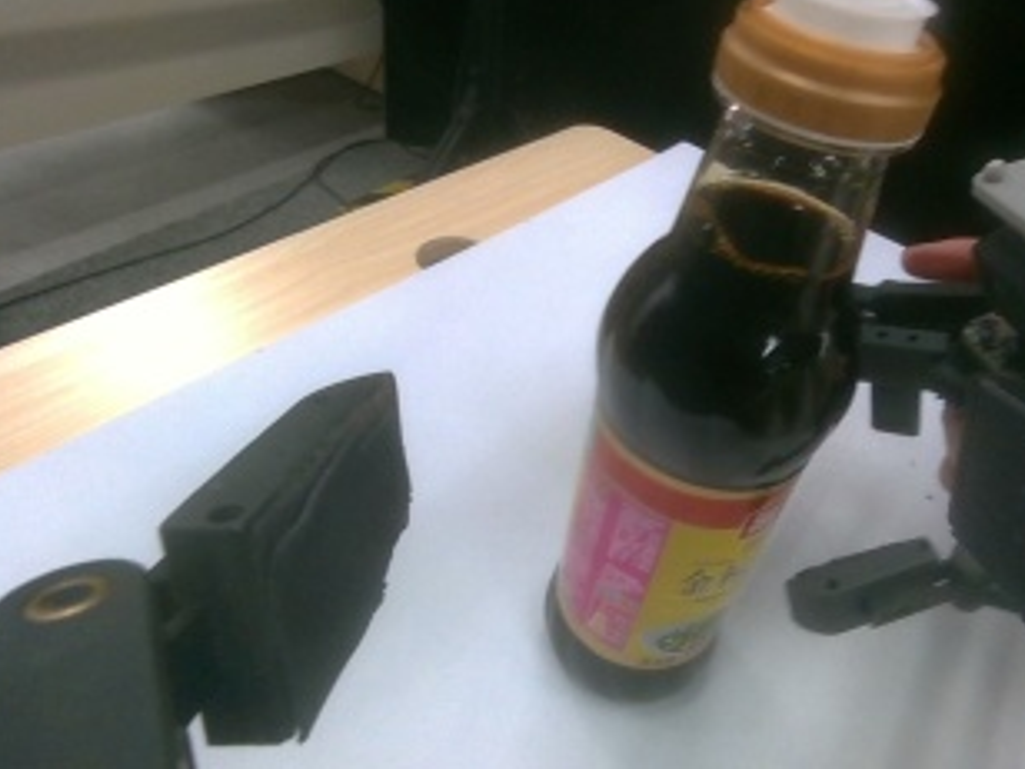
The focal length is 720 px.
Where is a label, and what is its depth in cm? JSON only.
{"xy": [663, 540], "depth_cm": 19.1}
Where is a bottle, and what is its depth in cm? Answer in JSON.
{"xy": [730, 374], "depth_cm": 15.8}
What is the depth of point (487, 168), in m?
0.581
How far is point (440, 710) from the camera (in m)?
0.252
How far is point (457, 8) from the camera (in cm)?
137.9
